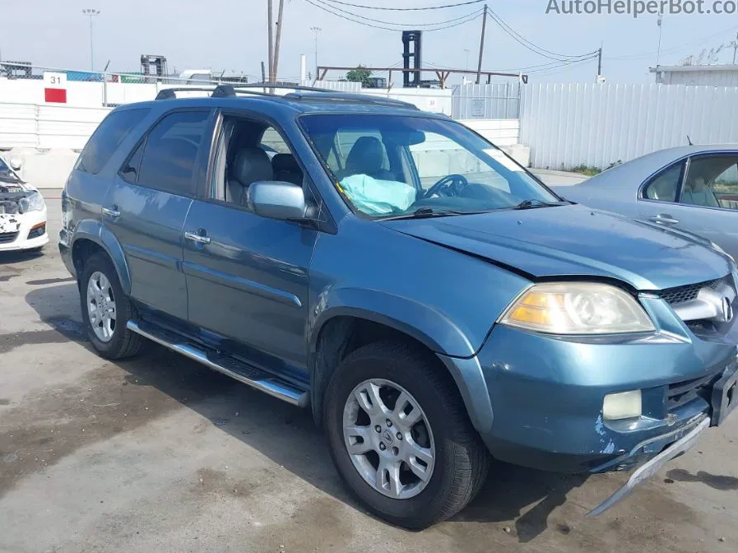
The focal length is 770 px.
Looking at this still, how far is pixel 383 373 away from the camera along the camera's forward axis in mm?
3272

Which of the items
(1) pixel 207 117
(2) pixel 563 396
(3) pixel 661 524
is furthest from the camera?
(1) pixel 207 117

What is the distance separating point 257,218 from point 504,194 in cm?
137

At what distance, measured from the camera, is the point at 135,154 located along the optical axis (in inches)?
205

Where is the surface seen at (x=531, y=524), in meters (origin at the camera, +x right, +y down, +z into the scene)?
(0.74, 1.13, 3.51)

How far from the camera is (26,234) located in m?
8.89

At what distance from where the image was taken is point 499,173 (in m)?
4.55

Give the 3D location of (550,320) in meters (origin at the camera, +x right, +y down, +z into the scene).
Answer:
(0.68, 0.17, 2.91)

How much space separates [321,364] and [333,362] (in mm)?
68

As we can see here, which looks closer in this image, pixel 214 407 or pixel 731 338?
pixel 731 338

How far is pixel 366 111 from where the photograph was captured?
4.41 metres

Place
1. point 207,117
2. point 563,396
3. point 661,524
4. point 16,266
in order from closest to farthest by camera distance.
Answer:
point 563,396 → point 661,524 → point 207,117 → point 16,266

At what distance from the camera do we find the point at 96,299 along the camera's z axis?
5658mm

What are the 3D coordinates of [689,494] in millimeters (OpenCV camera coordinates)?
(1584, 1077, 3829)

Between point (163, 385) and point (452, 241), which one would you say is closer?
point (452, 241)

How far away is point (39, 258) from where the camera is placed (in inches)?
372

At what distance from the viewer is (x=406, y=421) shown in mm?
3277

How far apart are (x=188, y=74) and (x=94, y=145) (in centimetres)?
2406

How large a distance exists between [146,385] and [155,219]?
1.18 meters

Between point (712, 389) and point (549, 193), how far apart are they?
174 centimetres

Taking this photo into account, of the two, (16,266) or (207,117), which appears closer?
(207,117)

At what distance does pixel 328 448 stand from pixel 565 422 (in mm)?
1380

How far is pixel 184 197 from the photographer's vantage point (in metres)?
4.60
